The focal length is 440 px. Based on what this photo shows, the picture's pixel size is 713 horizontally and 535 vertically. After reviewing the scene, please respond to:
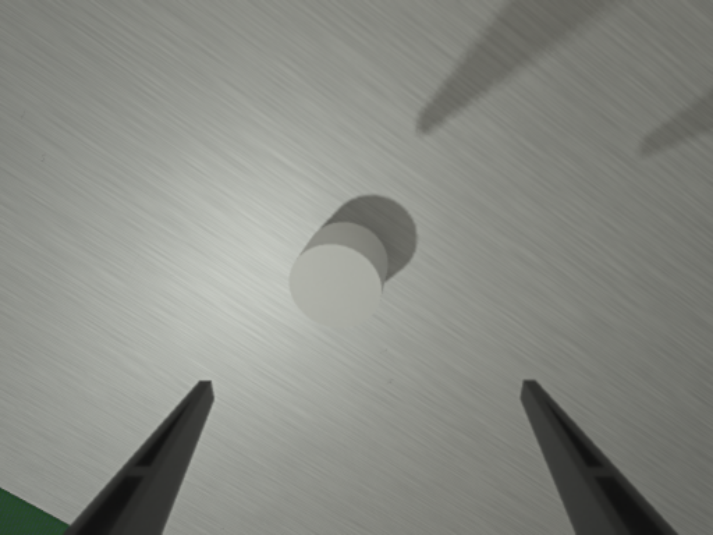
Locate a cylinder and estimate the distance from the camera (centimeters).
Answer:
(340, 275), 17.3 centimeters

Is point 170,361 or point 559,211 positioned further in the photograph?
point 170,361

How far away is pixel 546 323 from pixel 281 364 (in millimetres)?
131

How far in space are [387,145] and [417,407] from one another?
134 millimetres

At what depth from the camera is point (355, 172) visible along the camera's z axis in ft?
0.59

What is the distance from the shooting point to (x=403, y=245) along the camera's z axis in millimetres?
190

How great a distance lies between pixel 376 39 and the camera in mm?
158

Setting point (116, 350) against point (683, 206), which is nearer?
point (683, 206)

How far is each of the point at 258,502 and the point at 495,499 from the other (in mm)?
147

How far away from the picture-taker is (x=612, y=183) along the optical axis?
16.6 centimetres

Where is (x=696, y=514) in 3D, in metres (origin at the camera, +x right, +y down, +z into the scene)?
(0.176, 0.128, 0.228)

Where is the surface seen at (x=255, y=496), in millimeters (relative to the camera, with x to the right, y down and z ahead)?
(-64, 146, 281)

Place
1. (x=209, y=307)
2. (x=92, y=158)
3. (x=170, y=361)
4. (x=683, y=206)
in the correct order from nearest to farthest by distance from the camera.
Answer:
(x=683, y=206)
(x=92, y=158)
(x=209, y=307)
(x=170, y=361)

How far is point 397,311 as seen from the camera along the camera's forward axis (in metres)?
0.20

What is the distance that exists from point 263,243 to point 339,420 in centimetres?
10.8

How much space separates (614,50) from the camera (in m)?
0.15

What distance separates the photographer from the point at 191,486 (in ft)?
0.94

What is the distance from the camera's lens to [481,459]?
0.24 meters
